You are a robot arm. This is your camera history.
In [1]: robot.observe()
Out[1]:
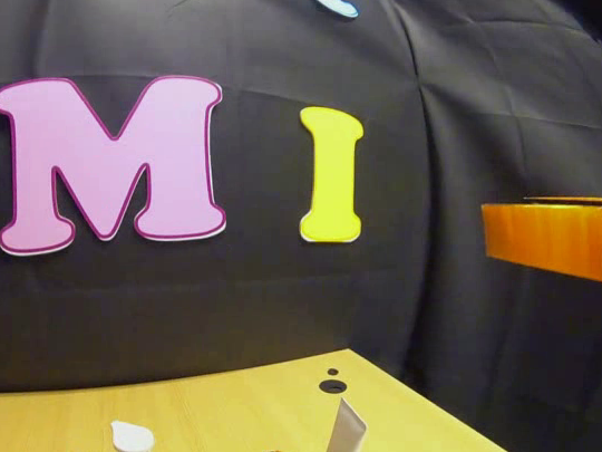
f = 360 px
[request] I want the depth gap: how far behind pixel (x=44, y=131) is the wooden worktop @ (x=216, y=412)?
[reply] 92 millimetres
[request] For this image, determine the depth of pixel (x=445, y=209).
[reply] 951 millimetres
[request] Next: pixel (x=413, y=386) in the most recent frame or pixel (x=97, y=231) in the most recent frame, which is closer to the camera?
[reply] Pixel (x=97, y=231) in the most recent frame
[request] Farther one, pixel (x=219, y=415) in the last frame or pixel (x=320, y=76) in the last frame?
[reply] Pixel (x=320, y=76) in the last frame
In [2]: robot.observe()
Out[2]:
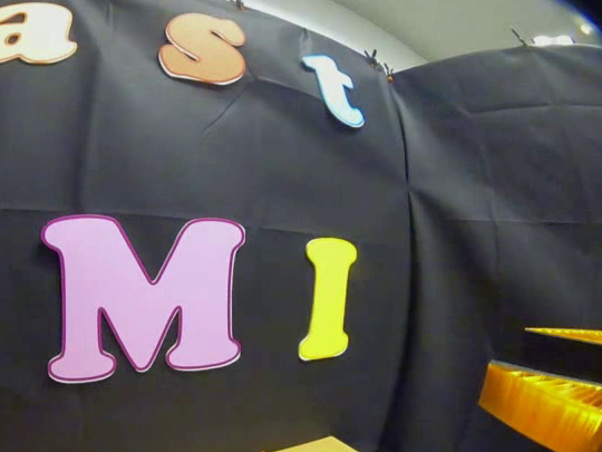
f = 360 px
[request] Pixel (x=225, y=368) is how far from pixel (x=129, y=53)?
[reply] 705 millimetres
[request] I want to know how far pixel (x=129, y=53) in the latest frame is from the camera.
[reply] 563 millimetres
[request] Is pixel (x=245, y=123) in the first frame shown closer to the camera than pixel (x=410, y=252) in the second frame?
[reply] Yes
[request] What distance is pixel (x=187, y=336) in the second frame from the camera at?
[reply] 556 millimetres
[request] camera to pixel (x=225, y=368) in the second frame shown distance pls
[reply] 601 millimetres
